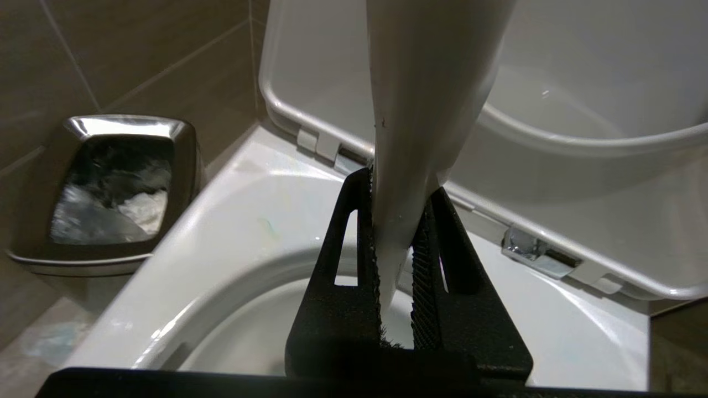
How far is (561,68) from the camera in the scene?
230mm

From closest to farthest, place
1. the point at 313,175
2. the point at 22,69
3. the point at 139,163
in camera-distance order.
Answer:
the point at 313,175
the point at 22,69
the point at 139,163

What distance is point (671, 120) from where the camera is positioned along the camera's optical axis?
0.724 ft

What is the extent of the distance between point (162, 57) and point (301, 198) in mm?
446

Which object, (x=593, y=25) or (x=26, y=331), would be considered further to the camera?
(x=26, y=331)

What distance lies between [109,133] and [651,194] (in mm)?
611

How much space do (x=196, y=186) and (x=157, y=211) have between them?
11.6 cm

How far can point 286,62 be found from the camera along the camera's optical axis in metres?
0.297

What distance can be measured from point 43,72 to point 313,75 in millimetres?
388

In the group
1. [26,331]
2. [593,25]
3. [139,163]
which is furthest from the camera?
[26,331]

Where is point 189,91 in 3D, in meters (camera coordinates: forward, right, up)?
(0.678, -0.314, 0.213)

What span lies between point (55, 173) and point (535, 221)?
1.800 ft

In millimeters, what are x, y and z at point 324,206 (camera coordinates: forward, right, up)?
(321, -27, -4)

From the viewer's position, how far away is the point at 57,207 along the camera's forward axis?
1.395 feet

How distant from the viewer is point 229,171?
0.325 meters

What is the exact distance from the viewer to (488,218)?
312mm

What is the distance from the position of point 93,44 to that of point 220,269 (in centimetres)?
41.5

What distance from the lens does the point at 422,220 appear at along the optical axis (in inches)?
4.38

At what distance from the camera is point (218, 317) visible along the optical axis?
30.1 centimetres

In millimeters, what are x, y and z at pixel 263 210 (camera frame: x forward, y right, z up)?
(309, -78, -7)

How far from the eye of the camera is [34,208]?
41.2cm

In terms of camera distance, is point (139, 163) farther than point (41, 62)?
Yes

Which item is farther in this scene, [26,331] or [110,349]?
[26,331]
